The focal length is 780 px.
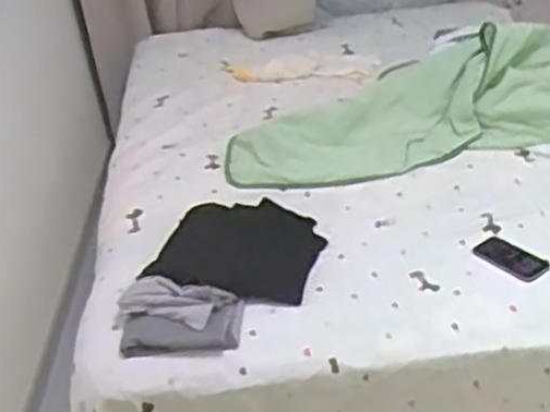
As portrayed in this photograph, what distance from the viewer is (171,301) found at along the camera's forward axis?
1.55 m

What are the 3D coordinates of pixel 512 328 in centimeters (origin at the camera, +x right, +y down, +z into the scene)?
(46.1, 23.9, 149.5)

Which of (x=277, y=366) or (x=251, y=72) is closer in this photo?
(x=277, y=366)

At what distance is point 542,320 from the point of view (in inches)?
59.35

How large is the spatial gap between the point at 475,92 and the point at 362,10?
918 mm

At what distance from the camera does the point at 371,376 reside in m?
1.49

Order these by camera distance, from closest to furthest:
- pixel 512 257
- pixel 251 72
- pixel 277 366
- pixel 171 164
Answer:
pixel 277 366 < pixel 512 257 < pixel 171 164 < pixel 251 72

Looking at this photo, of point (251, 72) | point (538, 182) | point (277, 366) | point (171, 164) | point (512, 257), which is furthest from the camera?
point (251, 72)

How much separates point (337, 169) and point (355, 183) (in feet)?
0.49

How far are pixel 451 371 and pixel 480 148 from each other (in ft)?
2.32

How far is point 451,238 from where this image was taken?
1733 mm

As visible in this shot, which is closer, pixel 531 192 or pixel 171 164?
pixel 531 192

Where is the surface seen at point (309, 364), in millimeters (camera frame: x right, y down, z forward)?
(65, 300, 1473)

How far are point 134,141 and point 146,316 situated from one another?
766 millimetres

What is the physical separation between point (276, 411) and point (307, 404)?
0.06 metres

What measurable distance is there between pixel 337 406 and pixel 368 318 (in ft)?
0.59

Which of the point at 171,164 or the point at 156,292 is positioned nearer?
the point at 156,292

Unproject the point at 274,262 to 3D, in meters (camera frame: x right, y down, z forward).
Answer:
(-0.001, 0.120, 1.670)

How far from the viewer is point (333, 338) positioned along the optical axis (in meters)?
1.51

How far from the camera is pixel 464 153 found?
6.524ft

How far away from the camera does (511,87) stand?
6.599 feet

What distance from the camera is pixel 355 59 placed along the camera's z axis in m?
2.48

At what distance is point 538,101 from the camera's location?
6.580ft
